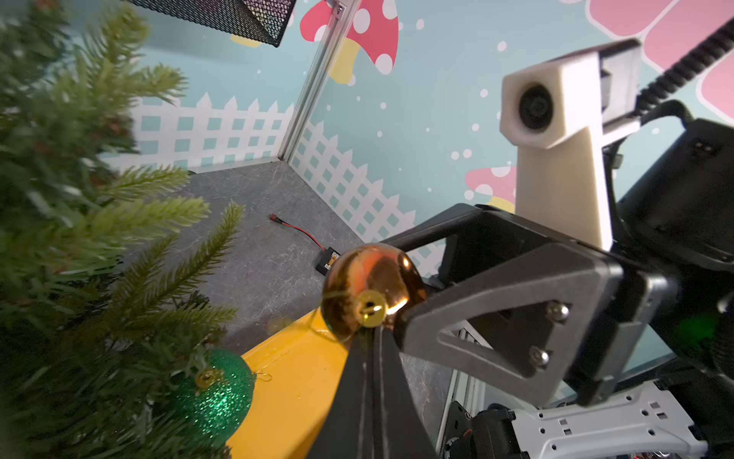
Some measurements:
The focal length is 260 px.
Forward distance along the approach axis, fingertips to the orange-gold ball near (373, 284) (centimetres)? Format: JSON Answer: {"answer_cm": 1.8}
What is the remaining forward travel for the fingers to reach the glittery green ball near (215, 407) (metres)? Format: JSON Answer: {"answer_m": 0.029}
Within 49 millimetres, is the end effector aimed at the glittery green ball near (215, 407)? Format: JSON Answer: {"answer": false}
